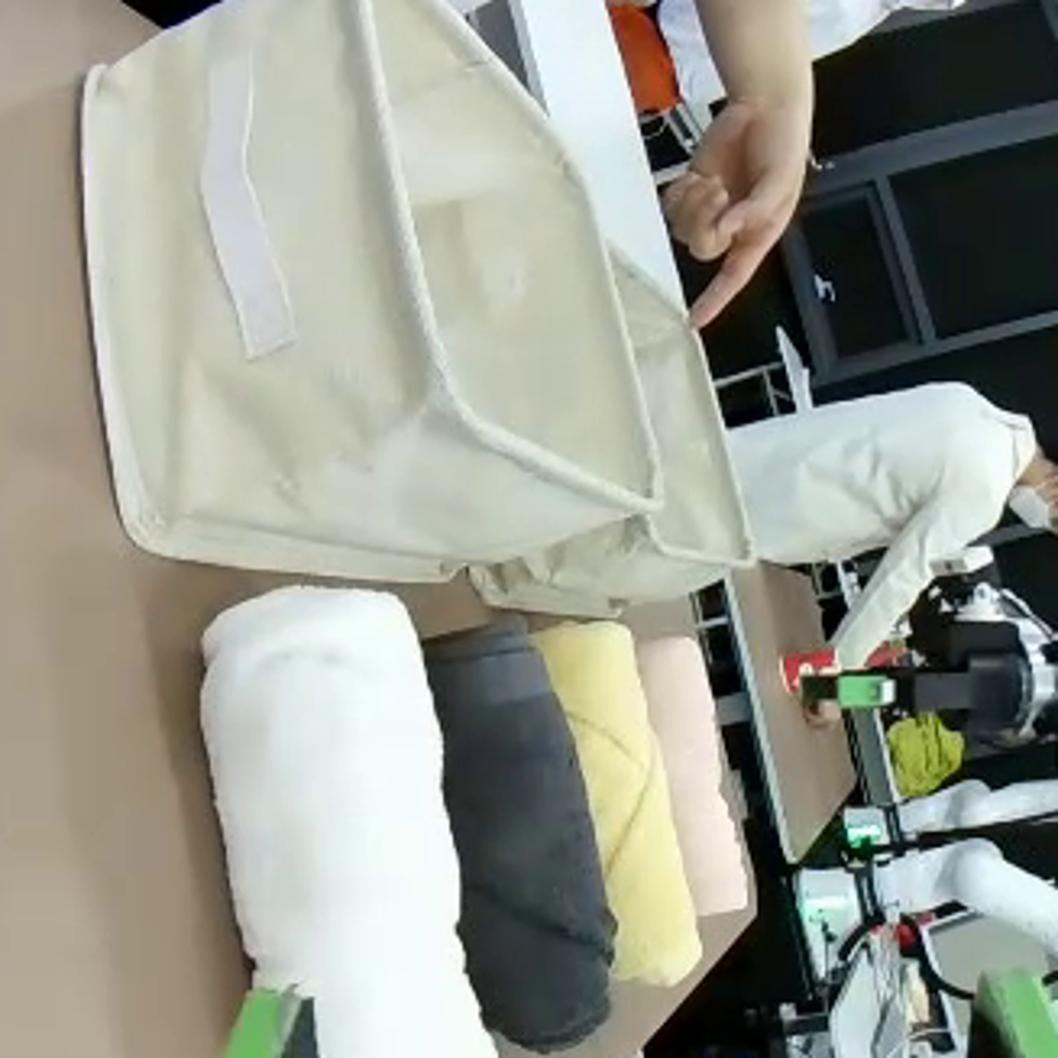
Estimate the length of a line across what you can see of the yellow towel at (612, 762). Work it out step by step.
Actual size ≈ 21.9 cm
Endpoints: (580, 627), (666, 982)
Apparent size = √((666 - 580)² + (982 - 627)²) = 365 px
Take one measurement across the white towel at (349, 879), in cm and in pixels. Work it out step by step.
Actual size ≈ 8.1 cm
Endpoints: (233, 900), (453, 861)
Apparent size = √((453 - 233)² + (900 - 861)²) = 223 px
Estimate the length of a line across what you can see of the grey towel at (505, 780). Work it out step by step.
Actual size ≈ 20.3 cm
Endpoints: (475, 633), (561, 1048)
Apparent size = √((561 - 475)² + (1048 - 633)²) = 424 px
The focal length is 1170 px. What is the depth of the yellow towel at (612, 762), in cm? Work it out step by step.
Distance from the camera = focal length · actual size / apparent size = 1170 · 21.9 / 365 = 70.2 cm
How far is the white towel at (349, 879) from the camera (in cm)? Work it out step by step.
Distance from the camera = focal length · actual size / apparent size = 1170 · 8.1 / 223 = 42.5 cm
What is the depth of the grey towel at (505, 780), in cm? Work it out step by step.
Distance from the camera = focal length · actual size / apparent size = 1170 · 20.3 / 424 = 56.0 cm
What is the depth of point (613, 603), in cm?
90.7
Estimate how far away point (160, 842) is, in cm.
38.1
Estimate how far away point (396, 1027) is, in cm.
38.2
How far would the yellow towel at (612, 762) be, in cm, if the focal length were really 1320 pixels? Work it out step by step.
Distance from the camera = focal length · actual size / apparent size = 1320 · 21.9 / 365 = 79.2 cm
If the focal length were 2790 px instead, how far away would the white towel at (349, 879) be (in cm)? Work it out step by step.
Distance from the camera = focal length · actual size / apparent size = 2790 · 8.1 / 223 = 101.3 cm
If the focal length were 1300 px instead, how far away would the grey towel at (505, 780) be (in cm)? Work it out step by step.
Distance from the camera = focal length · actual size / apparent size = 1300 · 20.3 / 424 = 62.2 cm
